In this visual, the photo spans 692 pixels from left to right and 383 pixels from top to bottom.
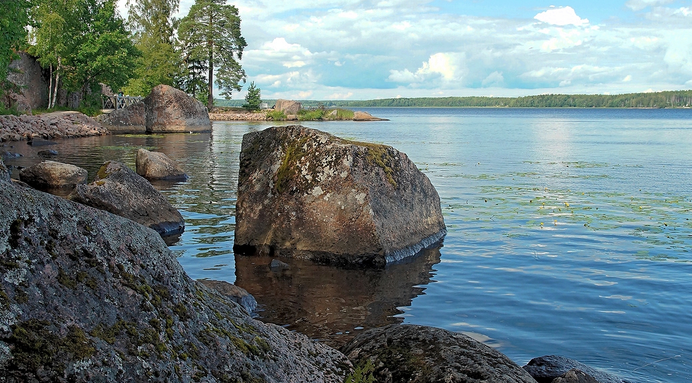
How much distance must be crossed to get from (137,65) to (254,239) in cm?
4848

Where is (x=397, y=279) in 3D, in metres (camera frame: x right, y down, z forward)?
(0.80, 1.38, 9.67)

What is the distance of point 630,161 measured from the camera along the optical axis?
28.9 m

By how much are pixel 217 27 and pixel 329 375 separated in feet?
257

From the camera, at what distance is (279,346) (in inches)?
163

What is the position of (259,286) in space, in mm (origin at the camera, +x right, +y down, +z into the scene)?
(-1301, 1431, 9227)

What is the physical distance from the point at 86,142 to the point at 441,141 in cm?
2426

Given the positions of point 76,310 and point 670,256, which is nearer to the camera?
point 76,310

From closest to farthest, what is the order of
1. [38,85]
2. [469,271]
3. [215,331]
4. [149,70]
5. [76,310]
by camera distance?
[76,310], [215,331], [469,271], [38,85], [149,70]

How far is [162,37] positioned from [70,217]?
76.4 meters

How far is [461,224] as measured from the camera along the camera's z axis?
45.5 feet

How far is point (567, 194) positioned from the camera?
18303 millimetres

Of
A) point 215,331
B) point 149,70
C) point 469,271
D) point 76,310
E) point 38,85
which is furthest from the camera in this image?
point 149,70

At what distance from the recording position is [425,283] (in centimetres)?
951

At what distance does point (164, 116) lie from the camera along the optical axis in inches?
1919

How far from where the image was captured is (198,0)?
7775 centimetres

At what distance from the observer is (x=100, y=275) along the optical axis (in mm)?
3197

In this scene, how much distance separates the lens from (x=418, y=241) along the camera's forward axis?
11246 millimetres

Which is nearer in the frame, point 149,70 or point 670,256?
point 670,256

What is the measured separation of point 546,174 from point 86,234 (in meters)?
22.1

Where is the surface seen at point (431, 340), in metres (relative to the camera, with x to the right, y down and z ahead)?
(0.67, 1.17, 4.84)

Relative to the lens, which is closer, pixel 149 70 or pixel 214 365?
pixel 214 365

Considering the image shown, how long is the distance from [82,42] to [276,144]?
43.5 metres
